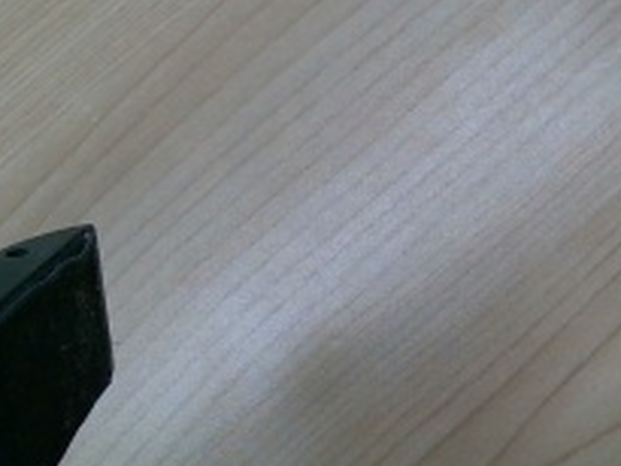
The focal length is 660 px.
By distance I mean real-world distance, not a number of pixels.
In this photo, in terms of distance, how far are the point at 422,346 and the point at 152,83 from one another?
0.09 m

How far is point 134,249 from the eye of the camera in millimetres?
162

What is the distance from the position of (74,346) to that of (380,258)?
2.94 inches

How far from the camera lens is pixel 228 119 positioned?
162 mm

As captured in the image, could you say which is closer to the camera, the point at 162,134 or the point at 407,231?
the point at 407,231

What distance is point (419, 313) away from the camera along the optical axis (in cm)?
14.1

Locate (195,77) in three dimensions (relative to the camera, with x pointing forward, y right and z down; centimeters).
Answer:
(16.7, -2.8, -3.9)

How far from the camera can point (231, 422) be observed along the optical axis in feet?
0.48

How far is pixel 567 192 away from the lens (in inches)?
5.42

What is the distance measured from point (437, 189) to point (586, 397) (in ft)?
0.18

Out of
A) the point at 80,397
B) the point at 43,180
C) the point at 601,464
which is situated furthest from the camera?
the point at 43,180

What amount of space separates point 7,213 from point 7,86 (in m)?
0.04

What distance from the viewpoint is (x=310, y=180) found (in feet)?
0.50

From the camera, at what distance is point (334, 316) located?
14.6 cm

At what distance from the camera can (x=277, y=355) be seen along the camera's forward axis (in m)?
0.15

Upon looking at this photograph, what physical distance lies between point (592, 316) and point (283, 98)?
0.09 m

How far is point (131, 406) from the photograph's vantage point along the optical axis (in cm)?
15.5

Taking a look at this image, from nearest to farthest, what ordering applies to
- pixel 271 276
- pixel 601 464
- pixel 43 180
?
pixel 601 464 → pixel 271 276 → pixel 43 180

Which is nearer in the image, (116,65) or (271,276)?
(271,276)

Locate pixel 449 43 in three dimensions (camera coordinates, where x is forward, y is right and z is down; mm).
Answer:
(151, 33, -44)

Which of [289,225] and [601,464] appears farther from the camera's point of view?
[289,225]

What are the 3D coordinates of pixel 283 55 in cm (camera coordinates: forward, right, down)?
(16.1, -0.6, -4.3)
